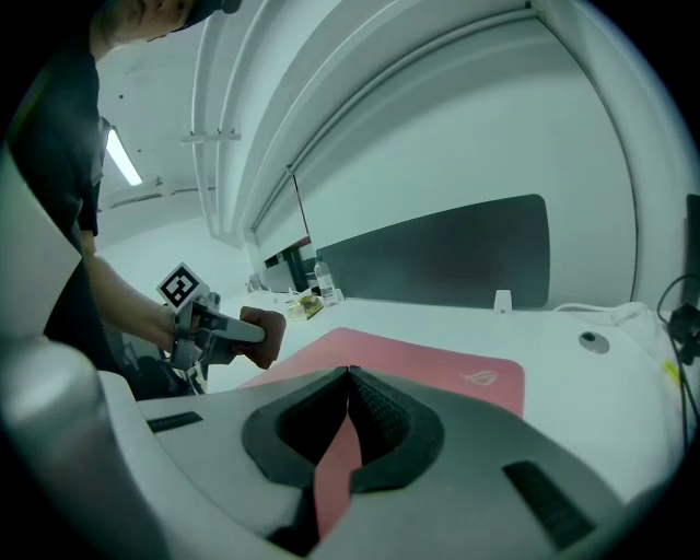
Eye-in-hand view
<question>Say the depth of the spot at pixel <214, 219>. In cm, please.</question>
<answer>Approximately 230.5cm</answer>
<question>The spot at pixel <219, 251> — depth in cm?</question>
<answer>Approximately 276.2cm</answer>
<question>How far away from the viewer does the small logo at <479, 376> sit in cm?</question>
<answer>Approximately 18.6cm</answer>
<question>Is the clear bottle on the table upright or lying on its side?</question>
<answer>The clear bottle is standing upright.</answer>
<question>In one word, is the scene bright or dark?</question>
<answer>Bright</answer>
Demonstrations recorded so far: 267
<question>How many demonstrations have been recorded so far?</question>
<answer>So far, 267 demonstrations have been recorded.</answer>
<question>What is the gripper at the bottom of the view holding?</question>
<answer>Nothing</answer>
